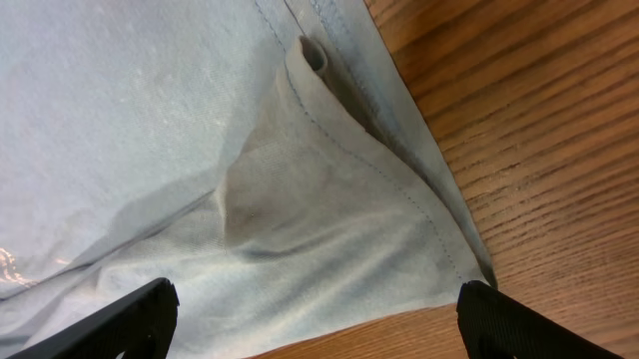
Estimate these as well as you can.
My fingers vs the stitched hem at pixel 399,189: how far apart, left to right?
right: 0.034 metres
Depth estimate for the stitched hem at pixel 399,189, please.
approximately 0.133 metres
